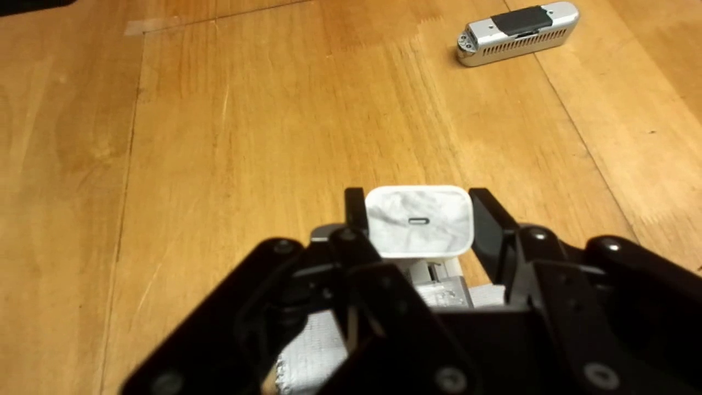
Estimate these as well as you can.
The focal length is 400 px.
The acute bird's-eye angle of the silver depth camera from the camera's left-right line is 13°.
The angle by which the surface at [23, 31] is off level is 0°.
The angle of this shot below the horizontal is 61°.
